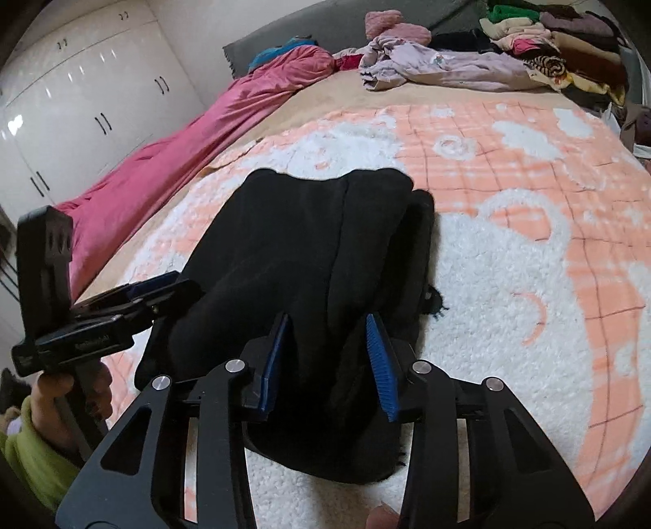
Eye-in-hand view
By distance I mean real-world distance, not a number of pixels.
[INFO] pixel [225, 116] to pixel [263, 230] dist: 808 mm
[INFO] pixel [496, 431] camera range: 44 mm
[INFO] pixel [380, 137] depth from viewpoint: 355 mm
